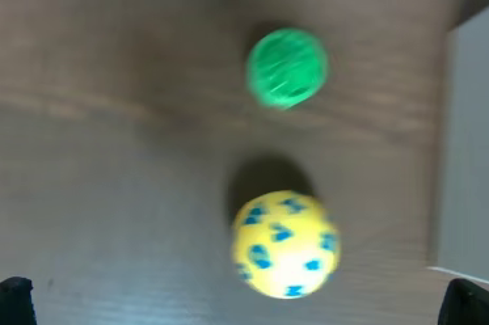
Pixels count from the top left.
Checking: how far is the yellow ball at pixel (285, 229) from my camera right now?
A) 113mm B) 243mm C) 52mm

B

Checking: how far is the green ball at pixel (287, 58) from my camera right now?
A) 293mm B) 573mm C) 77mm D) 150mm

A

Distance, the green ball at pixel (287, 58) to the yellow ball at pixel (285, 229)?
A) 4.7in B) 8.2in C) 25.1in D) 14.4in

A

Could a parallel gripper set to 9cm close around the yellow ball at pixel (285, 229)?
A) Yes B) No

A

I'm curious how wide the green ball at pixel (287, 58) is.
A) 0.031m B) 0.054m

B

